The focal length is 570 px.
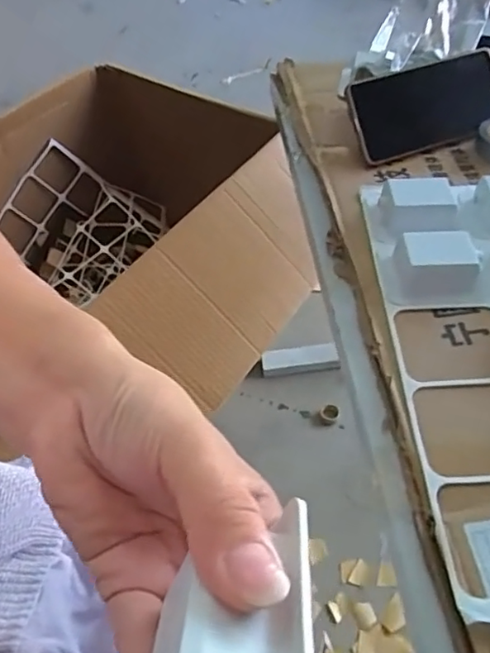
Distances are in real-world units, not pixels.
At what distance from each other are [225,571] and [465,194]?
452mm

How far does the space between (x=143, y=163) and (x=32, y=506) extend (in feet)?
2.892

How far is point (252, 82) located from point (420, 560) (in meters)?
1.816

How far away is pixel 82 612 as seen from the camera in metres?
0.309

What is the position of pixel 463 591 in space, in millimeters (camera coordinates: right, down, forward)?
(115, 139, 292)

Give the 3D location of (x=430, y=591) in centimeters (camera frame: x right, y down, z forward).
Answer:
(10.3, 14.6, 30.9)

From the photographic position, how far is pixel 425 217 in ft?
1.496

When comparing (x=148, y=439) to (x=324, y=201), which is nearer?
(x=148, y=439)

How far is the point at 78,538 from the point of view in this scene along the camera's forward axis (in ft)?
0.688

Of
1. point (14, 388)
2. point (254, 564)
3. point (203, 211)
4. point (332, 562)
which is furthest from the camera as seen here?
point (332, 562)

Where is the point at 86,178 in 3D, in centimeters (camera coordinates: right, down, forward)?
(-28.8, -27.0, 105.9)

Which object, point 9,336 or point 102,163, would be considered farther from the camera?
point 102,163

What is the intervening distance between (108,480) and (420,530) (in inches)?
7.82

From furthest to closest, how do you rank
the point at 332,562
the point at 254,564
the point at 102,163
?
the point at 102,163 > the point at 332,562 > the point at 254,564

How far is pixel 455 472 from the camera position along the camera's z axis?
337 millimetres

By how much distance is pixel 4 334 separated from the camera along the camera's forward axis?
24.6cm

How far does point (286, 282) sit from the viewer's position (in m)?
0.765

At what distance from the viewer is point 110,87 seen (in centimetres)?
100.3

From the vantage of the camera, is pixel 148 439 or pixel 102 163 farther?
pixel 102 163

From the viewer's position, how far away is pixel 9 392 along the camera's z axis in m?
0.236

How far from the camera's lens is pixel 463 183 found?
514mm

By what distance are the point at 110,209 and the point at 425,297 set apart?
0.780 meters

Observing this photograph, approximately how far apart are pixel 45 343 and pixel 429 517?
0.234 metres
